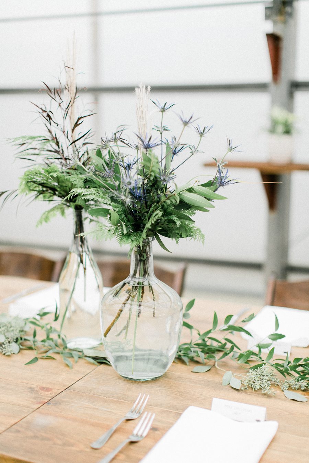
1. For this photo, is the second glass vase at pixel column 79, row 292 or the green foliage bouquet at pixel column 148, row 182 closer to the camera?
Between the second glass vase at pixel column 79, row 292 and the green foliage bouquet at pixel column 148, row 182, the one more in the foreground is the green foliage bouquet.
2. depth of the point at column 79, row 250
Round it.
Looking through the camera, the point at column 79, row 250 is about 1.6 meters away.
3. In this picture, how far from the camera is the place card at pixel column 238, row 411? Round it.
The scene depth at the place card at pixel column 238, row 411 is 1.3 meters.
